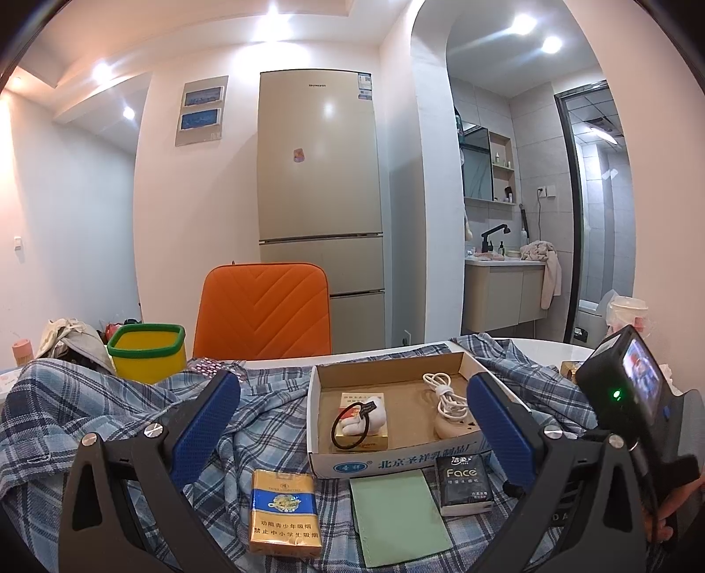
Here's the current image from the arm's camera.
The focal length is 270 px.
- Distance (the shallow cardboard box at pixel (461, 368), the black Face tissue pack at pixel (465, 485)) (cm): 24.7
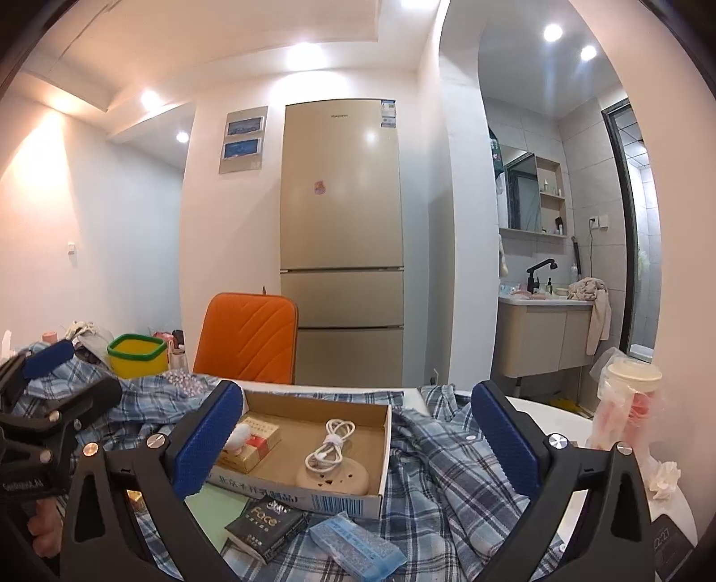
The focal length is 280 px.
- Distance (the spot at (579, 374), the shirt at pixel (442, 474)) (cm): 201.9
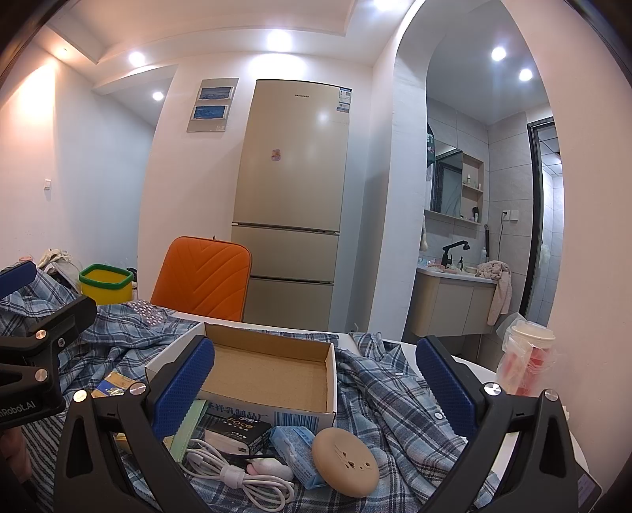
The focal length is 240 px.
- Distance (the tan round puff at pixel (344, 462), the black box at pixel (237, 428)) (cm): 10.5
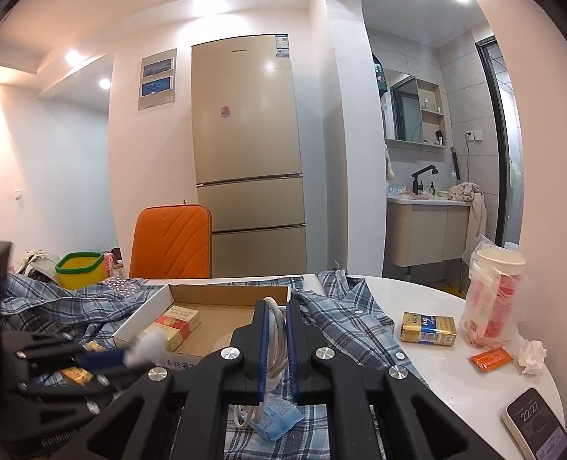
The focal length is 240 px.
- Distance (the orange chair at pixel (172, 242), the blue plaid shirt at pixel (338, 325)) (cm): 52.4
